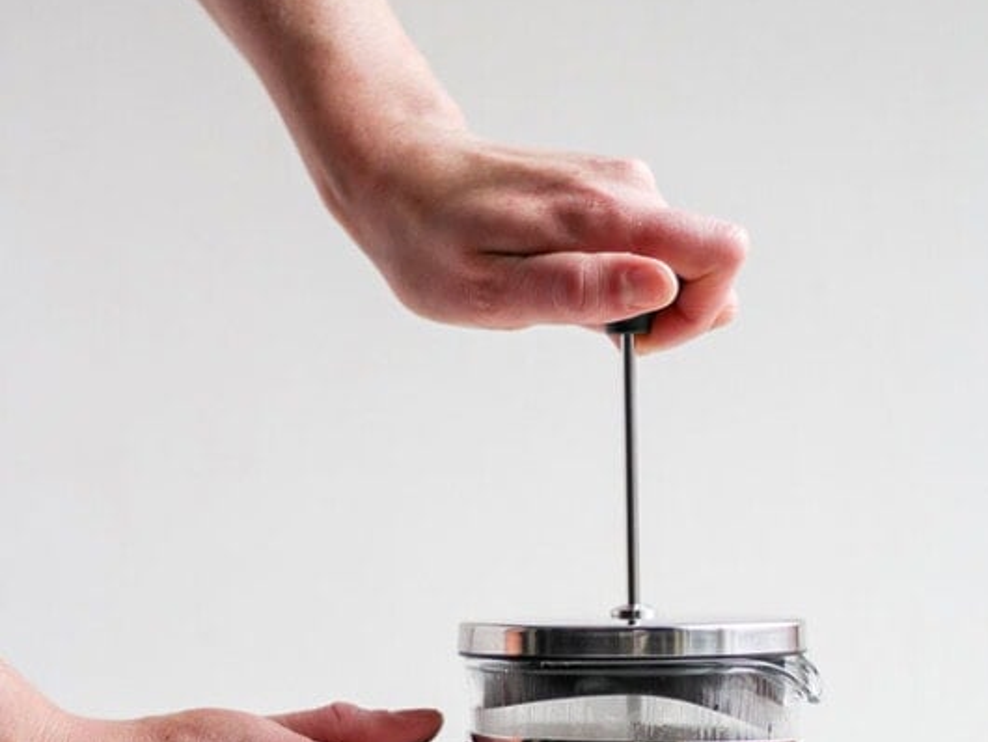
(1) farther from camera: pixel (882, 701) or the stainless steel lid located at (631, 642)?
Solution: Pixel (882, 701) lies farther out.
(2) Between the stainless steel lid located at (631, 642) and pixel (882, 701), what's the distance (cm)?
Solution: ~37cm
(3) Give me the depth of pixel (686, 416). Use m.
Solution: Estimated at 1.38m.
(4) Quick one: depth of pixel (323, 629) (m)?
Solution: I'd say 1.37m.
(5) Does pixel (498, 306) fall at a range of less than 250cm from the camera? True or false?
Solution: True.
